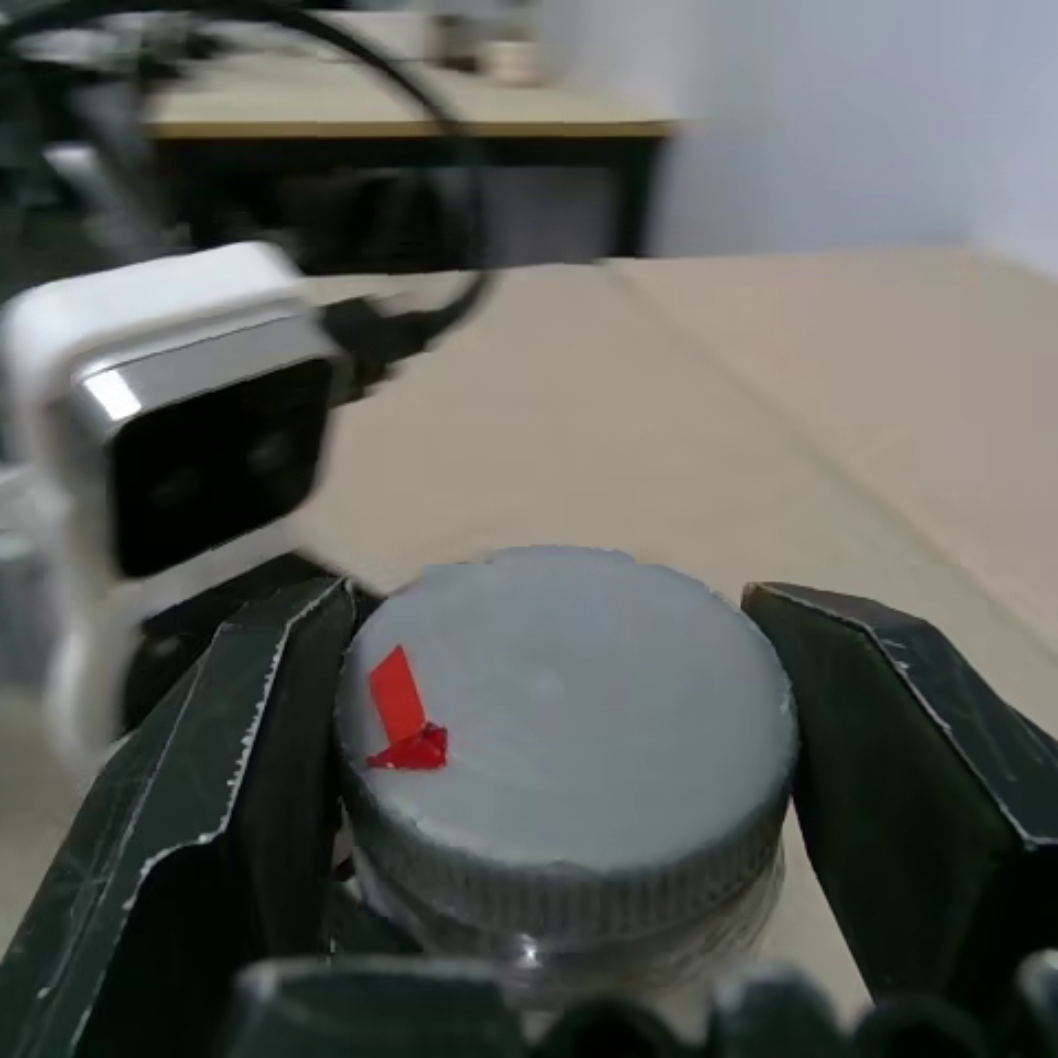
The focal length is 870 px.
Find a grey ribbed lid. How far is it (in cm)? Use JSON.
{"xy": [609, 799], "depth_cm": 7.6}
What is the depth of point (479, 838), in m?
0.073
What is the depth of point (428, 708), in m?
0.084
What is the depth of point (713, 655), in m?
0.089
